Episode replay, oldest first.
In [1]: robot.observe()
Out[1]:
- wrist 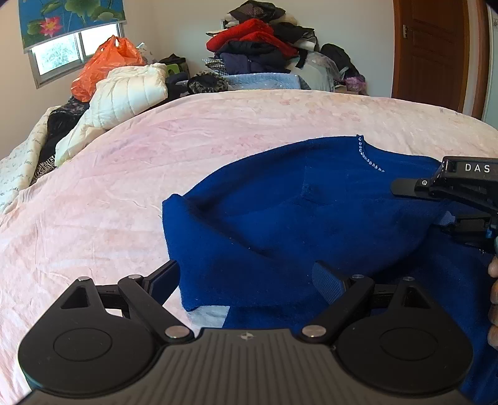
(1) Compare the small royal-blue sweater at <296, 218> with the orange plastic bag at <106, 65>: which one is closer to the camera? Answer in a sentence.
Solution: The small royal-blue sweater at <296, 218> and the orange plastic bag at <106, 65> differ in depth, and the closer of them is the small royal-blue sweater.
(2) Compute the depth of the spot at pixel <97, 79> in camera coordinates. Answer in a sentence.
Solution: In camera coordinates, the spot at pixel <97, 79> has a depth of 70.3 centimeters.
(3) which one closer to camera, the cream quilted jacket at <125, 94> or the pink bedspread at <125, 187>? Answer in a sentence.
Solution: Of the cream quilted jacket at <125, 94> and the pink bedspread at <125, 187>, the lower depth value goes to the pink bedspread.
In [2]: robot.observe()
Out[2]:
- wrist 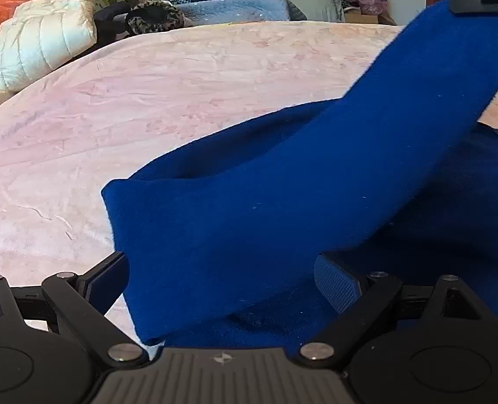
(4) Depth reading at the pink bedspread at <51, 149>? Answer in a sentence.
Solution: Measured from the camera, the pink bedspread at <51, 149> is 35.1 centimeters away.
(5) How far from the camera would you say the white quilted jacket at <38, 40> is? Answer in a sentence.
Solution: The camera's distance to the white quilted jacket at <38, 40> comes out to 55.9 centimeters.
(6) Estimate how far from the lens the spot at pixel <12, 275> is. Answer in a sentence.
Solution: Measured from the camera, the spot at pixel <12, 275> is 22.0 centimeters away.
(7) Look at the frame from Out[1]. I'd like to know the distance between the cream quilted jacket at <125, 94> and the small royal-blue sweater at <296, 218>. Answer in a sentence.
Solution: A string stretched from the cream quilted jacket at <125, 94> to the small royal-blue sweater at <296, 218> would measure 70.8 centimeters.
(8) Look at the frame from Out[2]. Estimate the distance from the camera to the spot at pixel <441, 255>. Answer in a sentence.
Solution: Seen from the camera, the spot at pixel <441, 255> lies at a depth of 19.6 centimeters.
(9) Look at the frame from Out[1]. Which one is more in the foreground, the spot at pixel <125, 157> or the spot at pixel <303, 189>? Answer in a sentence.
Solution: Comparing the spot at pixel <125, 157> with the spot at pixel <303, 189>, the nearer to the camera is the spot at pixel <303, 189>.
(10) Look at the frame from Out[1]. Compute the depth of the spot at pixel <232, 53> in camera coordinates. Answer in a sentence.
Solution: From the lens, the spot at pixel <232, 53> is about 148.4 centimeters away.
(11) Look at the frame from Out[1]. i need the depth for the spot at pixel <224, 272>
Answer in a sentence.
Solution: The spot at pixel <224, 272> lies at roughly 17.4 centimeters from the camera.
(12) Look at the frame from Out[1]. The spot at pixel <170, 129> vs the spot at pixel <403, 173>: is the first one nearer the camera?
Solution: No
